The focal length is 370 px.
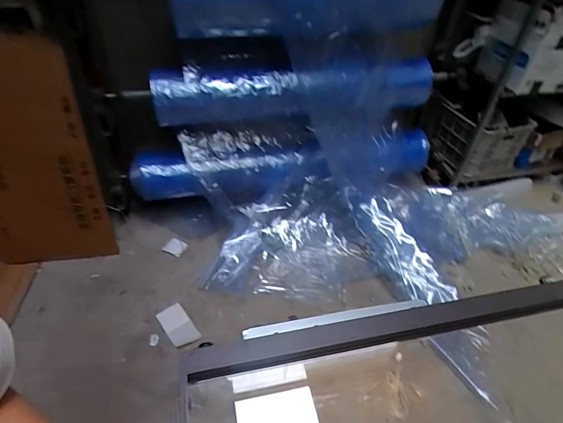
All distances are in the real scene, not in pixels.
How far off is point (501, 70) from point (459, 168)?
0.57m

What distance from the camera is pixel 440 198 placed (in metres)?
1.96

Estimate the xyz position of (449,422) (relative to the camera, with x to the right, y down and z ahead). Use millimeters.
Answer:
(575, 722, 1266)

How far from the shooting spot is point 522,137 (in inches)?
79.24

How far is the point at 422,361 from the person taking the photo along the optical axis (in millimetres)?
1380

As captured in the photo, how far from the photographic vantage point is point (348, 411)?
1.28 meters

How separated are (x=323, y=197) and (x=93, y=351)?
47.35 inches

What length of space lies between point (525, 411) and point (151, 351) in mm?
1388

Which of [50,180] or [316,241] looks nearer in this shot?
[50,180]

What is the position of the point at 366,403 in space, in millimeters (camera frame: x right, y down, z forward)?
(297, 673, 1293)

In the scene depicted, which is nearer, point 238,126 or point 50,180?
point 50,180

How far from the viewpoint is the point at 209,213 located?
1869mm

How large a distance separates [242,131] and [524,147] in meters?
1.57

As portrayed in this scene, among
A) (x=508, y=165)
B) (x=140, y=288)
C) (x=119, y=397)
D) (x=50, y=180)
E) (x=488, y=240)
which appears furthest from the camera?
(x=508, y=165)

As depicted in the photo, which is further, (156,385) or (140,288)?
(140,288)

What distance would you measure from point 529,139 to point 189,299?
6.498 ft

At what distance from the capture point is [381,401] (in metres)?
1.29

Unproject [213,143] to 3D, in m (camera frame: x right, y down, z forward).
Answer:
(-0.318, -0.318, 1.738)

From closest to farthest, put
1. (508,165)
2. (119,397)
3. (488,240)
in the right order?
(119,397) → (488,240) → (508,165)

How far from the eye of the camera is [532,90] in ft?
5.60

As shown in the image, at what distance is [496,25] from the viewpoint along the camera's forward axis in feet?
5.69

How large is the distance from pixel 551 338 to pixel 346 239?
0.92 m

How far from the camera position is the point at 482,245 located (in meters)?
1.79
